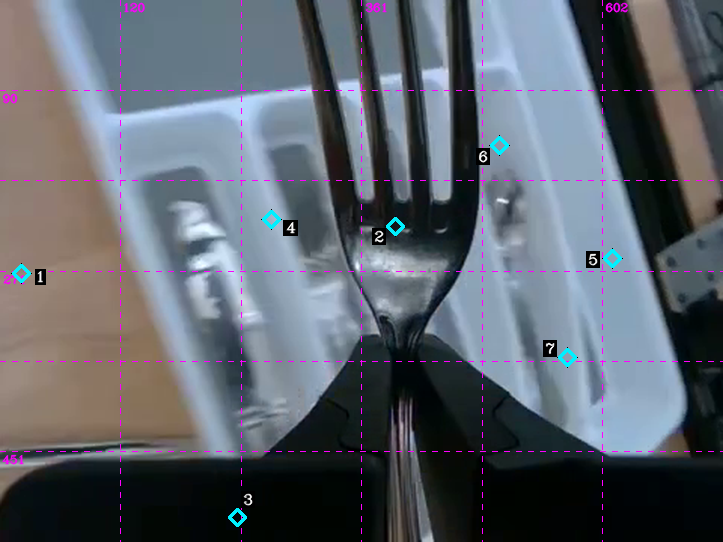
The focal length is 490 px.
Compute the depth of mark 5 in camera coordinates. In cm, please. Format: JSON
{"estimate_cm": 34.4}
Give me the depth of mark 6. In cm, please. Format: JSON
{"estimate_cm": 32.0}
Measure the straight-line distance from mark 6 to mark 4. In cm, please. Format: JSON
{"estimate_cm": 16.7}
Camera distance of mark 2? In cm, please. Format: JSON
{"estimate_cm": 10.2}
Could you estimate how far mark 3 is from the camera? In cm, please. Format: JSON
{"estimate_cm": 3.5}
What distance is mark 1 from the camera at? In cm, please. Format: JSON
{"estimate_cm": 19.6}
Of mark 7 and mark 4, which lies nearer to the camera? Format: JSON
{"estimate": "mark 4"}
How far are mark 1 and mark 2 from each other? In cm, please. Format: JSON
{"estimate_cm": 17.4}
